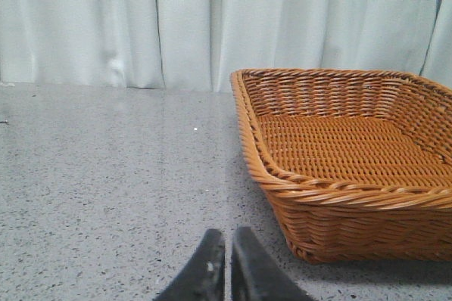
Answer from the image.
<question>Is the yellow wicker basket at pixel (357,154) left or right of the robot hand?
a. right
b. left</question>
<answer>a</answer>
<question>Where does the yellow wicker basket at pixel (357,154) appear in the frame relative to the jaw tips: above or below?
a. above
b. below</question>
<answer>a</answer>
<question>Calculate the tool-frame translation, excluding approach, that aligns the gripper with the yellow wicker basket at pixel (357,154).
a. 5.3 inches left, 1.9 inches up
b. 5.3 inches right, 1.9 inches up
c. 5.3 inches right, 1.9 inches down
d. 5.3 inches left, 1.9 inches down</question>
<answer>c</answer>
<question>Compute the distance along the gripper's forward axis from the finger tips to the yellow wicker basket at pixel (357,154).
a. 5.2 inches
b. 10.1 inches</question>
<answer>b</answer>
